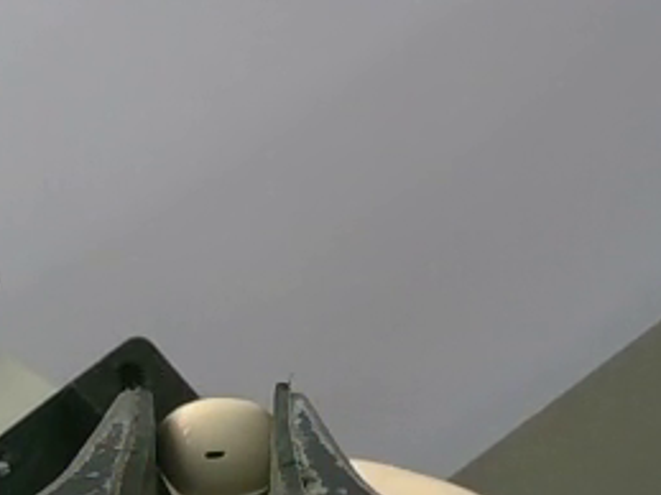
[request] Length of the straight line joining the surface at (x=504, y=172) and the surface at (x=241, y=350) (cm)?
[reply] 23.8 cm
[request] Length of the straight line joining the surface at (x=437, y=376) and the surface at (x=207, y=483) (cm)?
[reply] 63.2 cm
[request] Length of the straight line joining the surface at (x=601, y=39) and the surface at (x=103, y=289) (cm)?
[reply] 41.5 cm
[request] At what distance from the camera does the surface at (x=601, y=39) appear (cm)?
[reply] 77.5 cm
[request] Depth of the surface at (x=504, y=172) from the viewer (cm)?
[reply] 76.1 cm
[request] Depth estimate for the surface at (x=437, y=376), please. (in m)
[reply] 0.762 m
